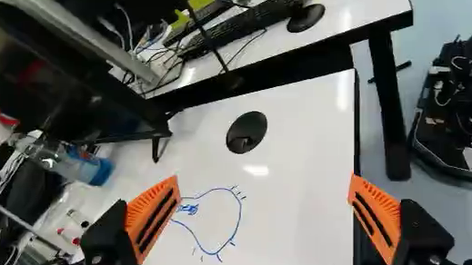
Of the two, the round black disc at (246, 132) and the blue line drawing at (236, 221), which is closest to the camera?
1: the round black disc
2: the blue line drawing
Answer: 2
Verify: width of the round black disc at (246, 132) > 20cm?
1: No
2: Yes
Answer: 1
